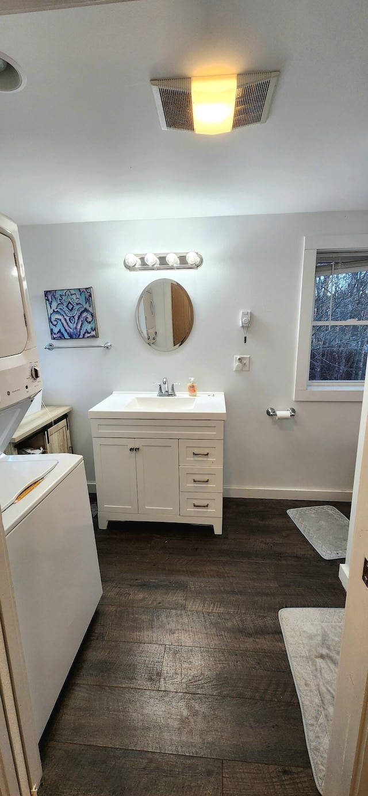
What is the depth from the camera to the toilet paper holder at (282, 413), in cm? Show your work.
Edge pixels: (266, 413), (295, 414)
Real size across the view ≈ 24.2 cm
Size in the image = √((295 − 266)² + (414 − 413)²) = 29 px
Focal length ≈ 310 px
Distance from the camera = focal length × real size / size in the image = 310 × 24.2 / 29 = 258.7 cm
